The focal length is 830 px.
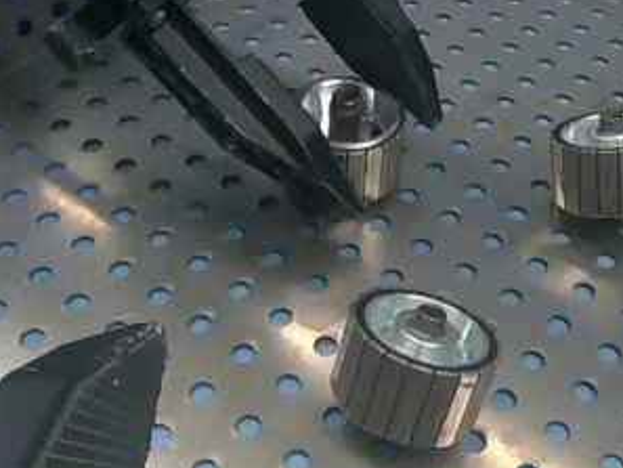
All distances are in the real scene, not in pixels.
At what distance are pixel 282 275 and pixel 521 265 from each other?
72 millimetres

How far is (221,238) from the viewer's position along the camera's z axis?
0.821 ft

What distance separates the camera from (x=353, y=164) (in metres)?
0.247

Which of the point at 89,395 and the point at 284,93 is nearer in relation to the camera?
the point at 89,395

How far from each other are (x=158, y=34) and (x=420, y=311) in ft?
0.329

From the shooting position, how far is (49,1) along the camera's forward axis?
0.306 metres

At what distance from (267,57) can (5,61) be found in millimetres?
94

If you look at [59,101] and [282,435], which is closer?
[282,435]

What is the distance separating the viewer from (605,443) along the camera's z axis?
0.205 m

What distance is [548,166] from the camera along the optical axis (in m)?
0.278

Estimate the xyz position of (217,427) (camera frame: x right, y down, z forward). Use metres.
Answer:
(-0.023, 0.048, 0.205)

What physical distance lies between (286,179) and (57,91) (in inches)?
4.06

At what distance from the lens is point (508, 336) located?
22.8cm

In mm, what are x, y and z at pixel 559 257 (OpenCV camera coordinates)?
(75, 7, 250)

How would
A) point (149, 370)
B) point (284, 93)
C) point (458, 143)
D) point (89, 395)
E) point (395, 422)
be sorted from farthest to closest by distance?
point (458, 143)
point (284, 93)
point (395, 422)
point (149, 370)
point (89, 395)

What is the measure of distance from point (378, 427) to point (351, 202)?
3.20 inches

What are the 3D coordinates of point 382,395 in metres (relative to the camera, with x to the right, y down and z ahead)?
(0.016, 0.036, 0.184)

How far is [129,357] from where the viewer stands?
0.090 metres

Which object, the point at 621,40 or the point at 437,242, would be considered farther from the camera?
the point at 621,40

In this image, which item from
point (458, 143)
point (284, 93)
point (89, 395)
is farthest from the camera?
point (458, 143)

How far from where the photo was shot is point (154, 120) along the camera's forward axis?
0.941 feet

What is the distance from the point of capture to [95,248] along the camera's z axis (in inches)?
9.70

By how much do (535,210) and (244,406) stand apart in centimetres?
11.5
